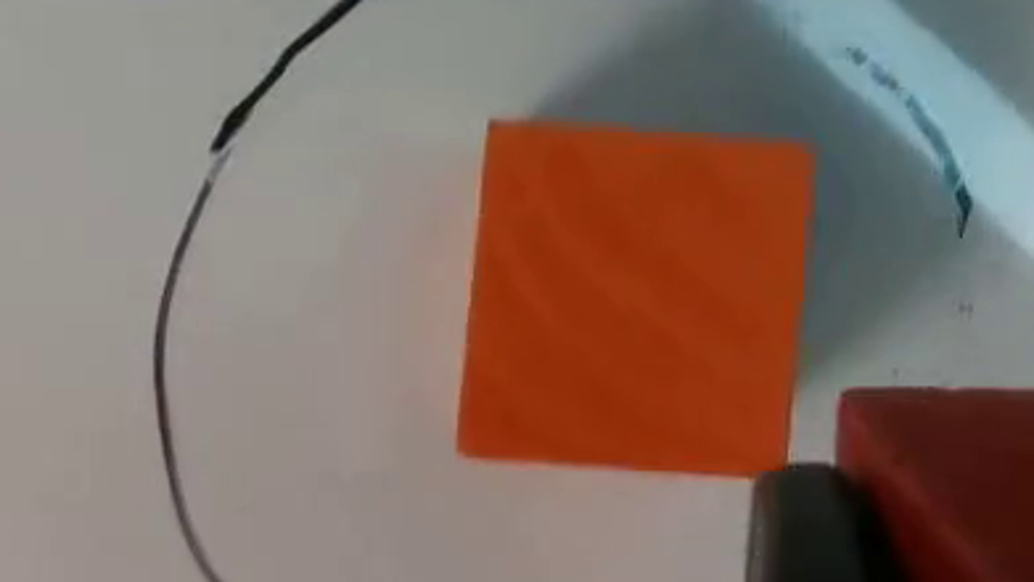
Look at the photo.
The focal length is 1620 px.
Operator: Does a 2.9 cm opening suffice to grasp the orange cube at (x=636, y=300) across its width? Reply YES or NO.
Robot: NO
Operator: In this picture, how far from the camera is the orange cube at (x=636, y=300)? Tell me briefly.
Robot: Relative to the camera, the orange cube at (x=636, y=300) sits at a depth of 9.1 in.
